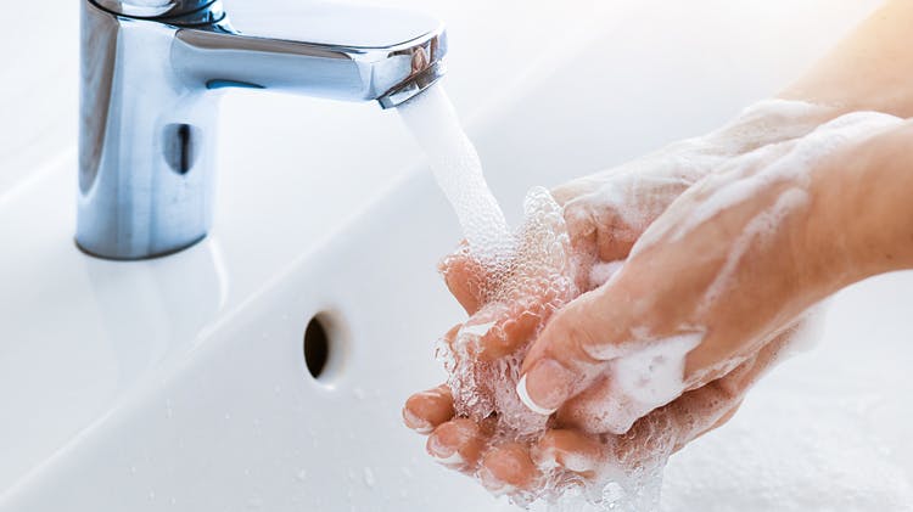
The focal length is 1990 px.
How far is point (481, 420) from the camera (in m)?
0.671
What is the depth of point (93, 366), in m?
0.653
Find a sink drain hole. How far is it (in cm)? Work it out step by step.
Pixel: (317, 347)
Opposite edges: (315, 316), (318, 378)
Apparent size = sqrt((318 - 315)**2 + (378 - 316)**2) = 62 px
Physical size ~ 2.3 cm
Depth = focal length * physical size / apparent size = 1990 * 2.3 / 62 = 73.8 cm
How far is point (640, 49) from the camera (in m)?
0.899
